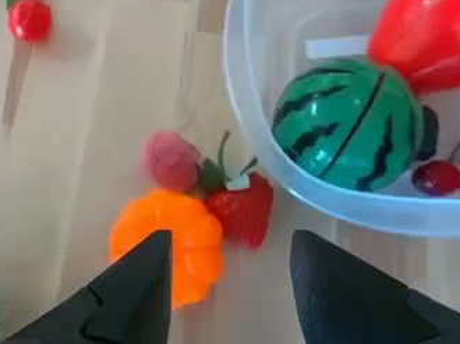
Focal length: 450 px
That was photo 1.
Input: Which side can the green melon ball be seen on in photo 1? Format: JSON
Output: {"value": "right"}
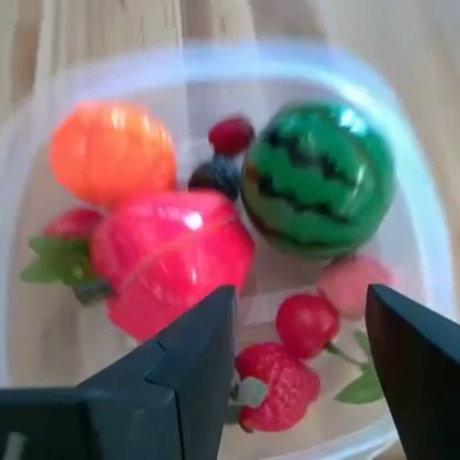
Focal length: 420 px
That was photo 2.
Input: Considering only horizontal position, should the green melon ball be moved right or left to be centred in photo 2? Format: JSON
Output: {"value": "left"}
